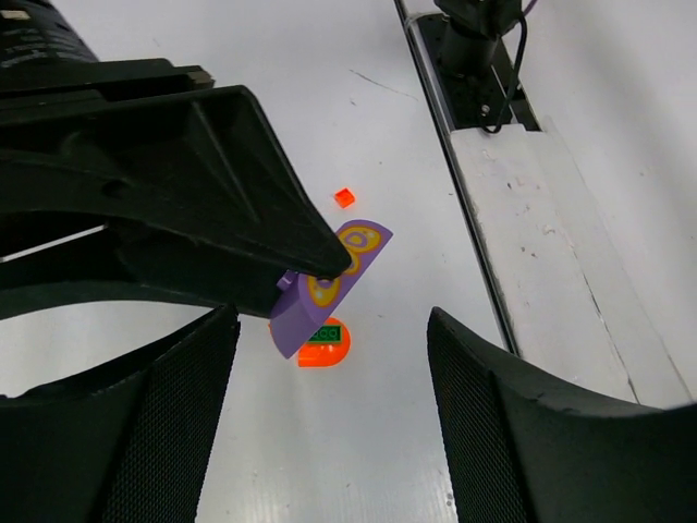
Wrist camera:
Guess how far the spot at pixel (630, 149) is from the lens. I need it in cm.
51.2 cm

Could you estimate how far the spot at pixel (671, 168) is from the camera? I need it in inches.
19.7 in

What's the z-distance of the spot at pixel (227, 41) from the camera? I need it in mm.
568 mm

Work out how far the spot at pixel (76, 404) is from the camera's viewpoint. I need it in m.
0.065 m

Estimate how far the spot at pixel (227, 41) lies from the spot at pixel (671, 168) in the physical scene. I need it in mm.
580 mm

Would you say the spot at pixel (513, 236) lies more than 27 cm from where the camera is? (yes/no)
Yes

